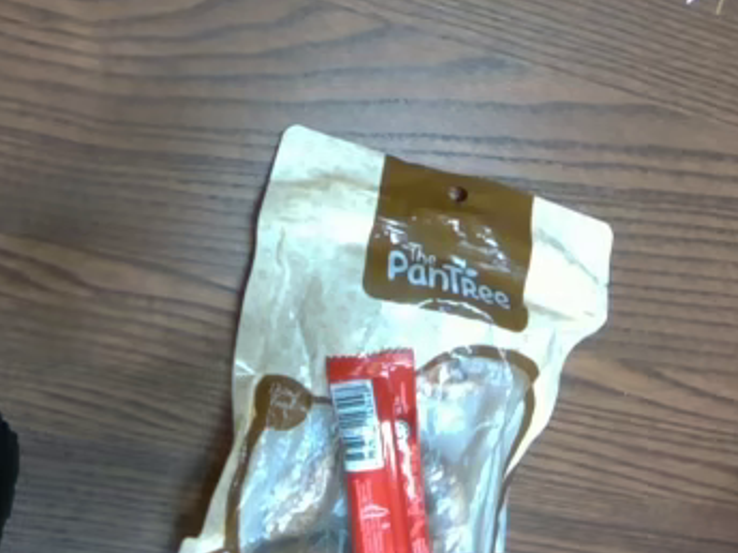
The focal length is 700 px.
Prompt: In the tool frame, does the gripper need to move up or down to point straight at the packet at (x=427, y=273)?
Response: Down.

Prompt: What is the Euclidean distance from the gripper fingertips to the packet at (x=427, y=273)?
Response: Approximately 18.8 centimeters.

